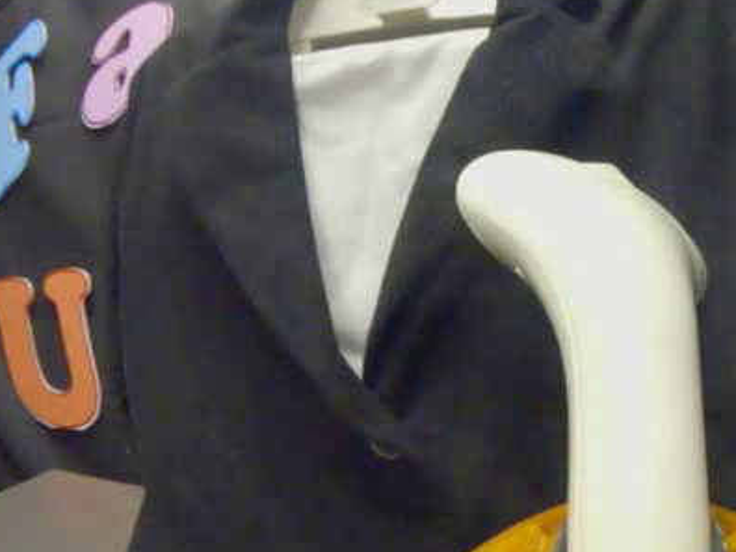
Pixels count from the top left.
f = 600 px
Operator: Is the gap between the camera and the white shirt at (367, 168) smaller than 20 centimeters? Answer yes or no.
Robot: no
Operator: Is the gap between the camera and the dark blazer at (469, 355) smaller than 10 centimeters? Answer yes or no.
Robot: no
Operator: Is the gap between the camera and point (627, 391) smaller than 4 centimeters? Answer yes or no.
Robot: no
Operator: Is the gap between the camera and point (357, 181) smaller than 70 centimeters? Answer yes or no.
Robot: yes
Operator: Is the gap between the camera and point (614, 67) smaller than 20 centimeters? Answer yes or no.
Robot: no
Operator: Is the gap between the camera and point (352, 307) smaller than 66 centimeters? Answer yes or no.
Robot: yes
